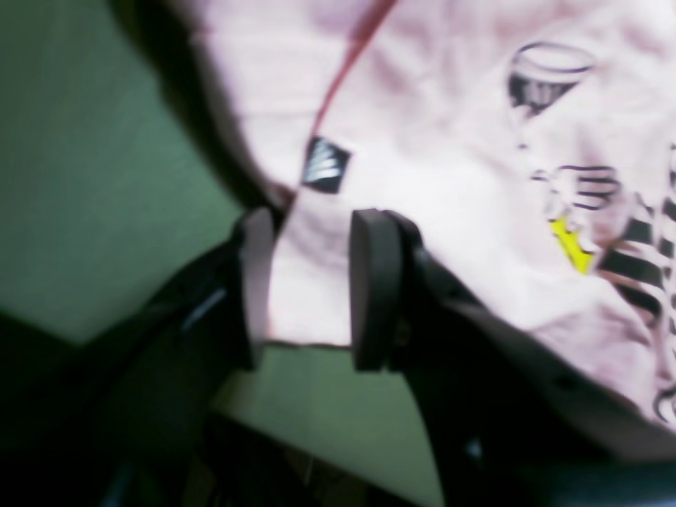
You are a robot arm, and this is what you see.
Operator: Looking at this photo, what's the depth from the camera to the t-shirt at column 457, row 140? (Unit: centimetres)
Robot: 20.8 centimetres
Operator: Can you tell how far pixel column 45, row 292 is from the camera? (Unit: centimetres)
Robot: 11.7 centimetres
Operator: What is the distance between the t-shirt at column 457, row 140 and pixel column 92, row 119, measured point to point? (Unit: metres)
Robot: 0.169 metres
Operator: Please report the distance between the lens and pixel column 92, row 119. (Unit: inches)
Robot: 4.9 inches
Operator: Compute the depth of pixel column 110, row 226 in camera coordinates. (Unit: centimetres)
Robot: 12.6 centimetres
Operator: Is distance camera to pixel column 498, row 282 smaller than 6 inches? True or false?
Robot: False
